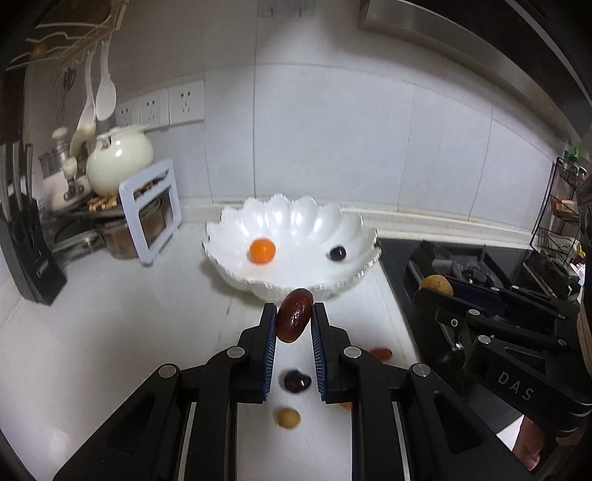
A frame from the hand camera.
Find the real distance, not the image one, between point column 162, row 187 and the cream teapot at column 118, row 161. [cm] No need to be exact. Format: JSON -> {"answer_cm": 11}
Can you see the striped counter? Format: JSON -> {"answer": false}
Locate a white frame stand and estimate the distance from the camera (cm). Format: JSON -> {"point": [152, 211], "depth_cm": 39}
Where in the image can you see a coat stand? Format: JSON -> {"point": null}
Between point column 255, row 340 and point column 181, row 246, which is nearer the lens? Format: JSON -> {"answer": "point column 255, row 340"}
